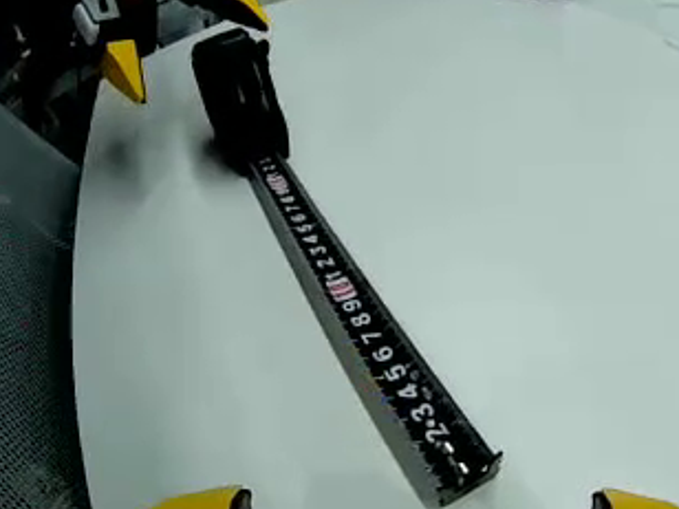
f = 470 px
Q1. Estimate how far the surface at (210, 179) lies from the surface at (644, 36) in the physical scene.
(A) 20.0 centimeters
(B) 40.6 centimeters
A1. (B) 40.6 centimeters

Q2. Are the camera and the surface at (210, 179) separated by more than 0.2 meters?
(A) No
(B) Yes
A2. (B) Yes

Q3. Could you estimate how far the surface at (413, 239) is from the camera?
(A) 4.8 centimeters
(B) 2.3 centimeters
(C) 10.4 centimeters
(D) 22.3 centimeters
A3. (D) 22.3 centimeters

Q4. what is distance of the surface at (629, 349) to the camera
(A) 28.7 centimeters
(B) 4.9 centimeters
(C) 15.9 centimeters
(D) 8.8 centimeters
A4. (C) 15.9 centimeters

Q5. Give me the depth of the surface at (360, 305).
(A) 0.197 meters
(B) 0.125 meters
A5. (A) 0.197 meters

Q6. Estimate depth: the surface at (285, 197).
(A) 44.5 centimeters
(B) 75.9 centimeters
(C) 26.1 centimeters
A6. (C) 26.1 centimeters

